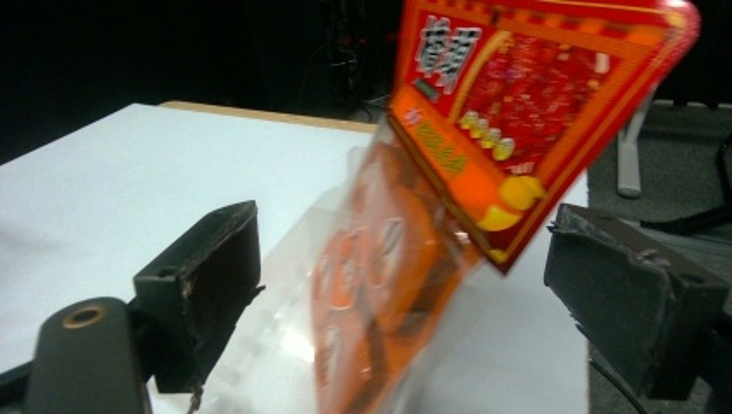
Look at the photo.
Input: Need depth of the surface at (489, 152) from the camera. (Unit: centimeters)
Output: 14.4
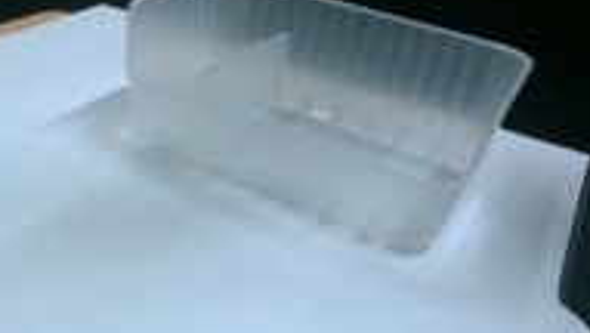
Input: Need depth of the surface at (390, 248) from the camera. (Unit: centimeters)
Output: 39.8
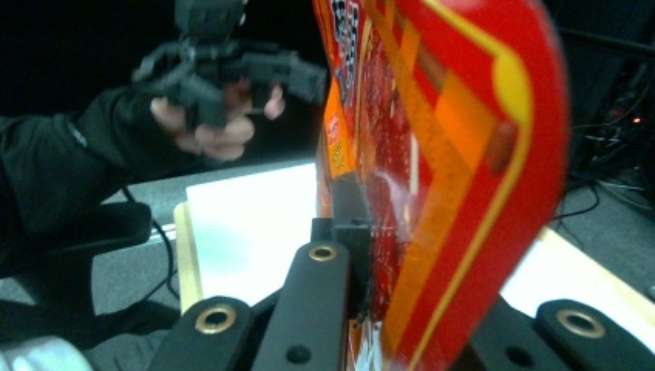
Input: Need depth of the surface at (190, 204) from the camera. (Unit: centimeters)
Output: 58.1
